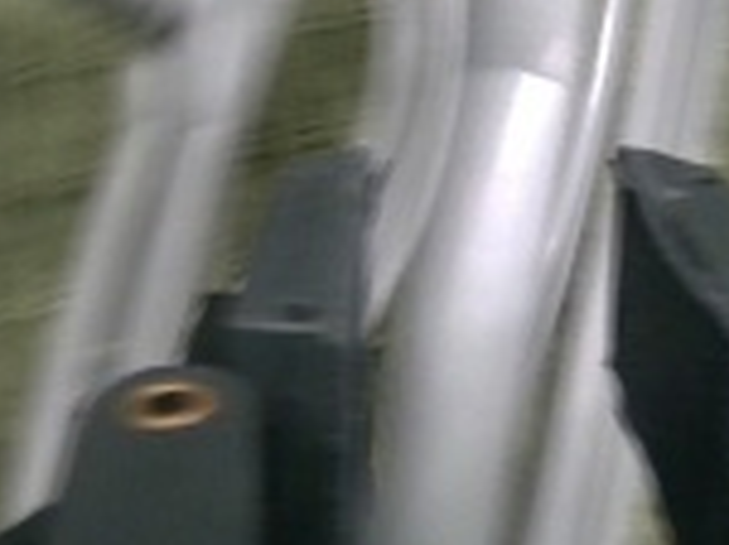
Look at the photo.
viewer distance to pixel (45, 204)	21 cm
pixel (668, 296) / pixel (190, 171) distance	9 cm
range pixel (716, 79) to pixel (45, 204)	15 cm
pixel (190, 171) vs pixel (716, 79) nearer	pixel (190, 171)
camera range to pixel (65, 36)	22 cm
depth at pixel (668, 296)	9 cm
